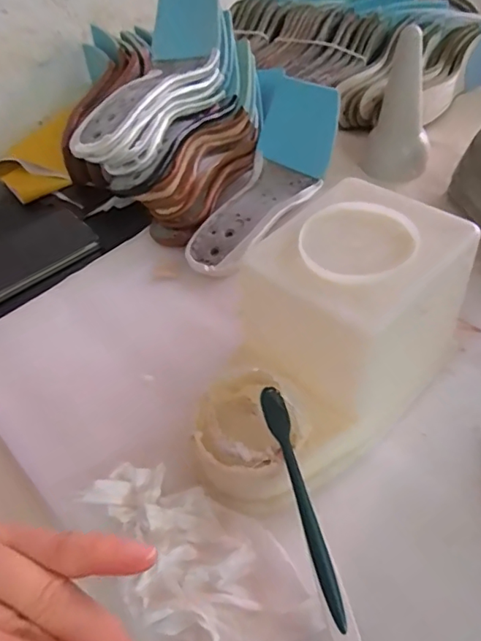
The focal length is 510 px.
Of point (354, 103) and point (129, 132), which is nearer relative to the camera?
point (129, 132)

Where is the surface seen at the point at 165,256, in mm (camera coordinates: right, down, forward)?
(-69, -59, 474)

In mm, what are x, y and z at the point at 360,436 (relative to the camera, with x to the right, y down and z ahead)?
(75, 72, 321)

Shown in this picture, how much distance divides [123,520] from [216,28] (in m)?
0.45

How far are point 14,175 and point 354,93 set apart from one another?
406 mm

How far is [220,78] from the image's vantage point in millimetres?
514

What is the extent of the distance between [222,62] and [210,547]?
44.4 cm

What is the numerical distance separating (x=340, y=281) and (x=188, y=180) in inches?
9.71

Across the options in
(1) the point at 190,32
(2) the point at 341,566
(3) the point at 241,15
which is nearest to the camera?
(2) the point at 341,566

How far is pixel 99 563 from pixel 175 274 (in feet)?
1.03

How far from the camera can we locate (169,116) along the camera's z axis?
1.557 feet

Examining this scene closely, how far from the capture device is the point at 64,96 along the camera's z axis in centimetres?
66.3

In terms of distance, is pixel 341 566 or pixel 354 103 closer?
pixel 341 566

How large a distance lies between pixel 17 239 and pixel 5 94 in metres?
0.22

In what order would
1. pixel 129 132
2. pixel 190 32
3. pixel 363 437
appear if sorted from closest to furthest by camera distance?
1. pixel 363 437
2. pixel 129 132
3. pixel 190 32

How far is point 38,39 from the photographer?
61.2 cm

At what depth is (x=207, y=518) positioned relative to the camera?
0.31m

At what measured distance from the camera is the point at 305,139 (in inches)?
20.73

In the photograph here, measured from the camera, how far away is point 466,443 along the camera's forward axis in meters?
0.32

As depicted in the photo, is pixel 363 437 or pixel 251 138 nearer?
pixel 363 437

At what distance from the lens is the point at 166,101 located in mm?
464

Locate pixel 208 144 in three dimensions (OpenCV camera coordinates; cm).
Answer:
(-3.2, -17.6, 51.3)

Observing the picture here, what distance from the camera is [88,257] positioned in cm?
49.5
